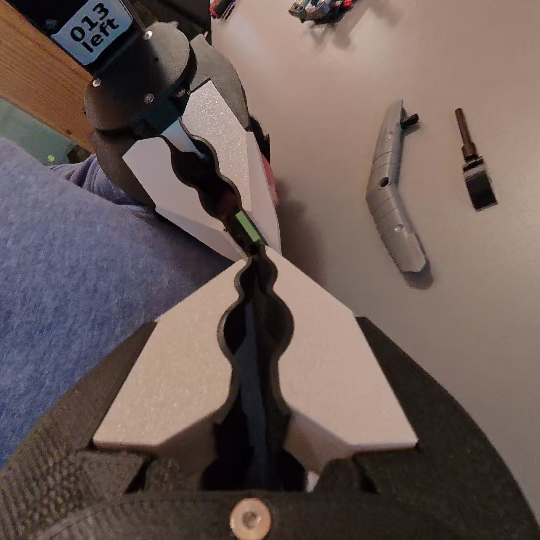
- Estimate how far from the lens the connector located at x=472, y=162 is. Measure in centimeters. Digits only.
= 15
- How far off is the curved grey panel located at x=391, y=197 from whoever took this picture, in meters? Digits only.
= 0.17
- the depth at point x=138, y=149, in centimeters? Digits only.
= 19
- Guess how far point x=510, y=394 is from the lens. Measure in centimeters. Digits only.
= 11
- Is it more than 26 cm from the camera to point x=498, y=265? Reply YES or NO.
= NO
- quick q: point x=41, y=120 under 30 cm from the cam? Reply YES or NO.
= NO
